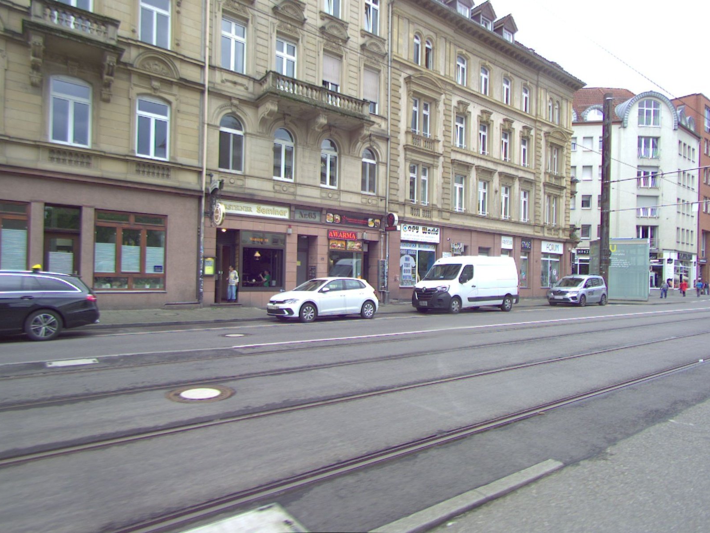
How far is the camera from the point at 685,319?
1585cm

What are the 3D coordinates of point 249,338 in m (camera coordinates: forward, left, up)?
(9.08, 2.22, -1.45)

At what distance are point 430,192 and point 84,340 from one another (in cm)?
1927

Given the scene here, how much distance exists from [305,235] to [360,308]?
20.8 feet

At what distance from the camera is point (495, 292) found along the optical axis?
65.7 feet

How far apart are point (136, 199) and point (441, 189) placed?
53.1 feet

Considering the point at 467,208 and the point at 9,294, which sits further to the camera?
the point at 467,208

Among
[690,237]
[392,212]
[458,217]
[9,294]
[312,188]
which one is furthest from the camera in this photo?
[690,237]

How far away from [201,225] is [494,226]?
1850 cm

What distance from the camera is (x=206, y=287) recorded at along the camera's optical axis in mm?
16635

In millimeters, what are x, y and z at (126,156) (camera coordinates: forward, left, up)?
(14773, 7905, 3661)

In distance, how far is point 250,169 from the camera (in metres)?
17.8

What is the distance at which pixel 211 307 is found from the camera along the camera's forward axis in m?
16.1

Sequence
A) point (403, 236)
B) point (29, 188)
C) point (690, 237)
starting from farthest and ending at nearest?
point (690, 237), point (403, 236), point (29, 188)

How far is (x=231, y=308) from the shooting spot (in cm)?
1580

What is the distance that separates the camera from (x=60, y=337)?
914 cm

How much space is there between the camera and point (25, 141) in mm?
13094

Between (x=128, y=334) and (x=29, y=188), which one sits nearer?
(x=128, y=334)

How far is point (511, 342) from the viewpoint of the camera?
941 cm

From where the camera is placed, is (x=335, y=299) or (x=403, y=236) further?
(x=403, y=236)

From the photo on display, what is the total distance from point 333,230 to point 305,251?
157 cm

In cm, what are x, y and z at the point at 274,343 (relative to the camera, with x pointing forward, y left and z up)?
(842, 157, -144)

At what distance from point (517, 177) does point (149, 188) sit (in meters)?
23.5
